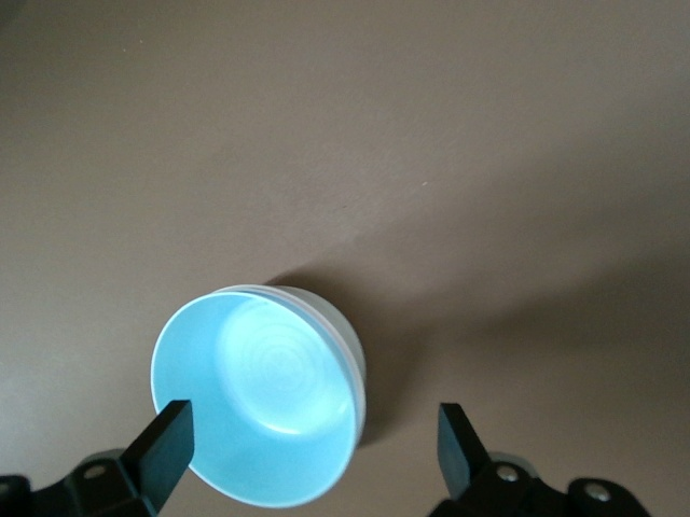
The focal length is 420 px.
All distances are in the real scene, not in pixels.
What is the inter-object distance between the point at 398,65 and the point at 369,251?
105 millimetres

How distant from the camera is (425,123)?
0.751 feet

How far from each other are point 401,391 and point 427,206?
11.4cm

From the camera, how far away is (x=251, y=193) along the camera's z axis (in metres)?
0.266

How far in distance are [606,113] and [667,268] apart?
0.082 meters

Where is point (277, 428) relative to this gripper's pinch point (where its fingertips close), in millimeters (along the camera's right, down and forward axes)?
(-34, 47, 101)

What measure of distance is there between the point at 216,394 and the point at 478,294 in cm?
17.1

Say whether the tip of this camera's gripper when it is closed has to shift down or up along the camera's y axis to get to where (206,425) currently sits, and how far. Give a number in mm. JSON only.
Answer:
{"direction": "down", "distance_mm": 39}

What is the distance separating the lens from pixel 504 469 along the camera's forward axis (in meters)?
0.106

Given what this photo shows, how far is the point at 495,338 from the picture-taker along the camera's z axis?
0.770ft

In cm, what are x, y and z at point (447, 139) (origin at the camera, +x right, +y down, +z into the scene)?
(5.5, -6.6, 22.7)

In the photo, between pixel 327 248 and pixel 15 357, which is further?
pixel 15 357

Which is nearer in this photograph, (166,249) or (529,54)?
(529,54)

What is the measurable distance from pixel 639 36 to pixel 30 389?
1.611 feet

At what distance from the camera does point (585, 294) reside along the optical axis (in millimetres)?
217

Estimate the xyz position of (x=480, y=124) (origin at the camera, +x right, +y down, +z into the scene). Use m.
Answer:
(0.070, -0.072, 0.221)

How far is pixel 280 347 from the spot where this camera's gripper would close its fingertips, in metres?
0.100

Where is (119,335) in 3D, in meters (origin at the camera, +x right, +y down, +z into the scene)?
(-0.175, 0.058, 0.317)

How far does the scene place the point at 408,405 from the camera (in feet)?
0.840

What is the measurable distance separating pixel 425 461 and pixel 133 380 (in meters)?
0.225

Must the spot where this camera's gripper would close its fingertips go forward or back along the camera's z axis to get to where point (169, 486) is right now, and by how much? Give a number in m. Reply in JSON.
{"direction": "back", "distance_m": 0.034}

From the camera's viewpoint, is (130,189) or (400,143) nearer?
(400,143)

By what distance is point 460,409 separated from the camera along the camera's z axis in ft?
0.457

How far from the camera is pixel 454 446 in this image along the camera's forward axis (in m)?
0.125

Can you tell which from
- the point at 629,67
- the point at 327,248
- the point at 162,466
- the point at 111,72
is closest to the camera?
the point at 162,466

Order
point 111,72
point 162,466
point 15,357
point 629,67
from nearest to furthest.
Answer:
point 162,466
point 629,67
point 111,72
point 15,357

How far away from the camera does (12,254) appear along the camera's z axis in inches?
13.32
